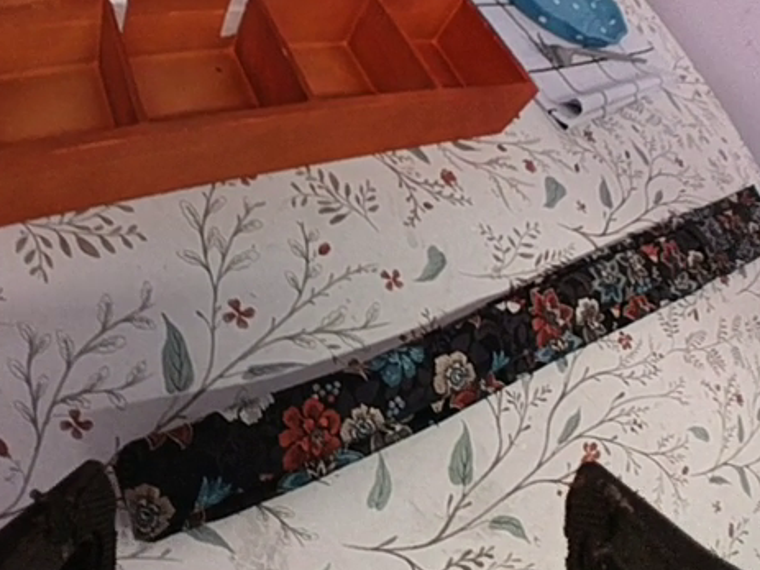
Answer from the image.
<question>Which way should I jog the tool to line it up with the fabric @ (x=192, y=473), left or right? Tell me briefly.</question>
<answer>Aligning the TCP with the fabric @ (x=192, y=473) requires a shift to the left.</answer>
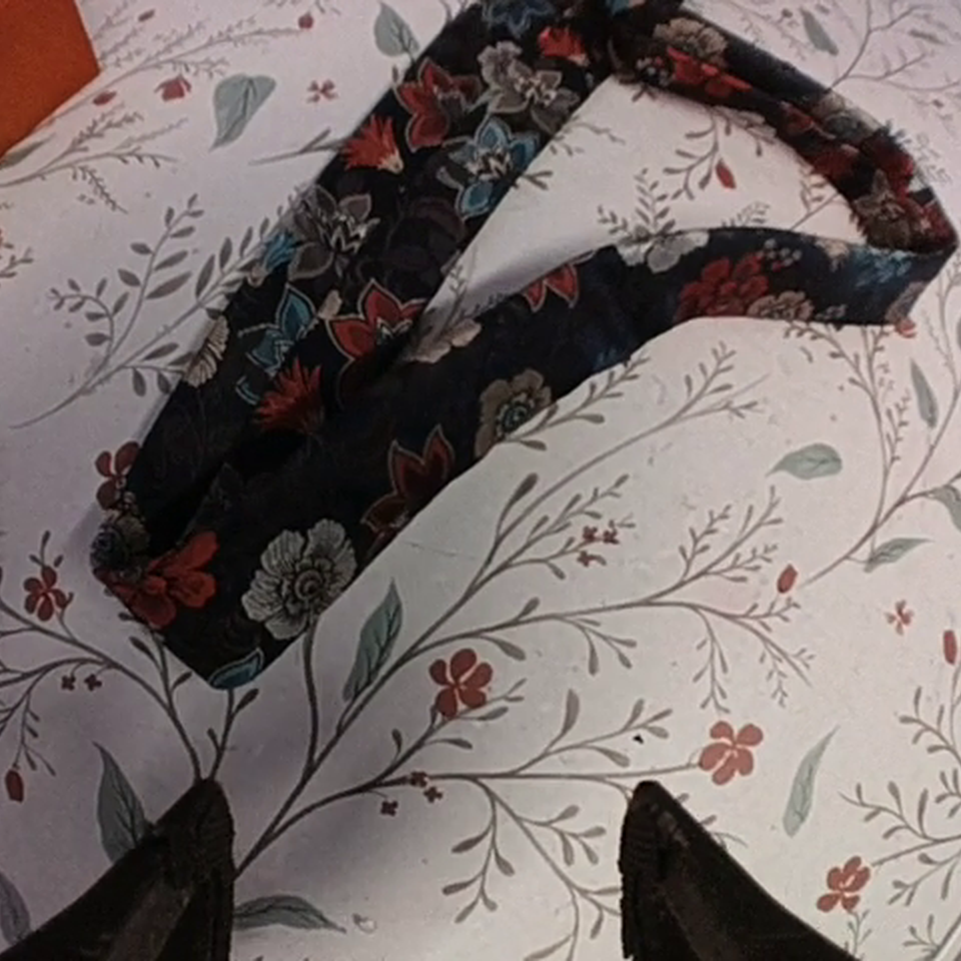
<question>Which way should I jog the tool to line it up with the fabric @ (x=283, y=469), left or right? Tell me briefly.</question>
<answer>Aligning the TCP with the fabric @ (x=283, y=469) requires a shift to the left.</answer>
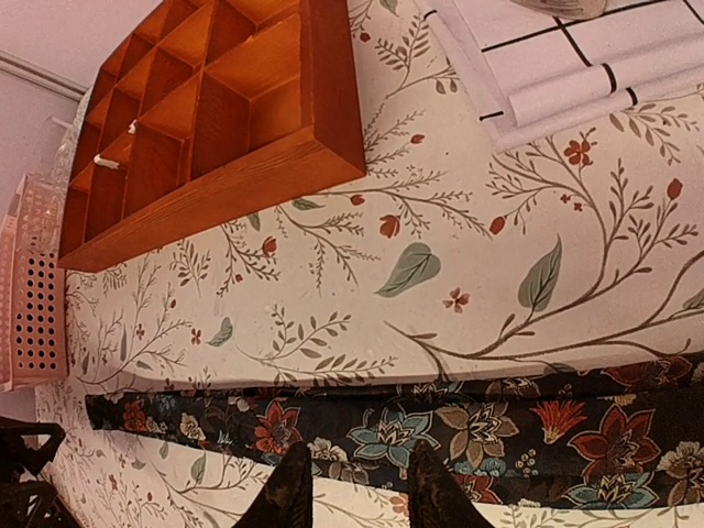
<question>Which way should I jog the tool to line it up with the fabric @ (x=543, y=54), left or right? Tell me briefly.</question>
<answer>Aligning the TCP with the fabric @ (x=543, y=54) requires a shift to the right.</answer>
